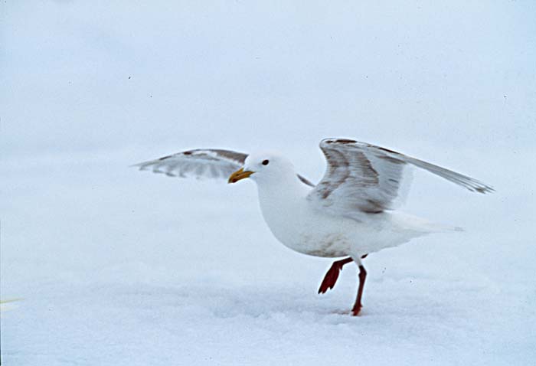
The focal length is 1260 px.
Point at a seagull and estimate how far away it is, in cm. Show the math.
Pixel: (325, 203)
Opposite edges: (138, 166), (456, 227)
Span in the image = √((456 − 138)² + (227 − 166)²) = 324 px
Actual span ≈ 58.0 cm
Depth = focal length × actual span / span in the image = 1260 × 58.0 / 324 = 225.6 cm
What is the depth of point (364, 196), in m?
2.254
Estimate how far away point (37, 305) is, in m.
2.282
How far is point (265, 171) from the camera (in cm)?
224.1
